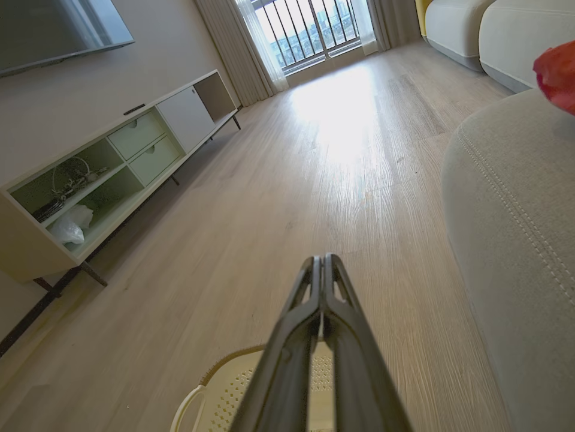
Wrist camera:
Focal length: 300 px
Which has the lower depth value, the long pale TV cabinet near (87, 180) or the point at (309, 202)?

point at (309, 202)

